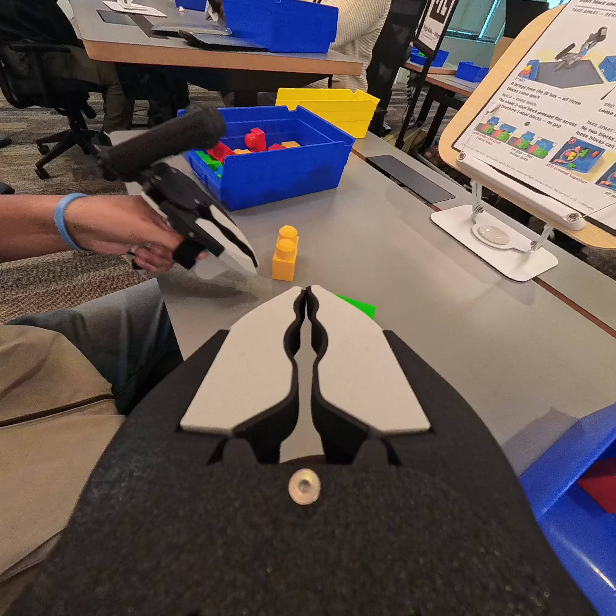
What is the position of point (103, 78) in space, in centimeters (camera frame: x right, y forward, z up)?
(-116.4, 146.7, 130.7)

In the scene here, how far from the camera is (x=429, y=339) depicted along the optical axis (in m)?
0.357

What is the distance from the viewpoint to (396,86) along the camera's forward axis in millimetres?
4473

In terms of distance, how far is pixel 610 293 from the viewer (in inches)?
18.79

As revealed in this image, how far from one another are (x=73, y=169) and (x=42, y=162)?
0.174m

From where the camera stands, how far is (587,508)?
9.85 inches

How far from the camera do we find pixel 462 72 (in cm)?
230.9

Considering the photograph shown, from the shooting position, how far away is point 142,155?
24.4 cm

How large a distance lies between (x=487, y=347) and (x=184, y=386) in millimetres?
405

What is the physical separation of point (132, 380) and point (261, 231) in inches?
14.28

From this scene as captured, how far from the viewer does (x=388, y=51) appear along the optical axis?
4.326 feet

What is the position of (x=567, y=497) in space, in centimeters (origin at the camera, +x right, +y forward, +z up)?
(25.4, 25.5, -18.6)

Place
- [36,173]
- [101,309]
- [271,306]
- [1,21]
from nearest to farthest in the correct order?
[271,306] < [101,309] < [1,21] < [36,173]

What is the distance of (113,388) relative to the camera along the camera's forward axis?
0.451m

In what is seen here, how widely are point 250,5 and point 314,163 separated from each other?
58.4cm

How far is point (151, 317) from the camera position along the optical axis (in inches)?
20.82

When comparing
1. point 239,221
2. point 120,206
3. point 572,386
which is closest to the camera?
point 120,206

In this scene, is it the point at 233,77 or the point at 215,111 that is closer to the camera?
the point at 215,111

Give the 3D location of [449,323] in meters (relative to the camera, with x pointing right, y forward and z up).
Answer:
(0.207, 0.380, -0.023)

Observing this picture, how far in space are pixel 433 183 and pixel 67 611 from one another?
0.830 metres

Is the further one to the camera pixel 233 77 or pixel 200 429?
pixel 233 77

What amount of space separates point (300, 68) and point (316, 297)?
3.089 feet

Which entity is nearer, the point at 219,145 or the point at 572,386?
the point at 572,386
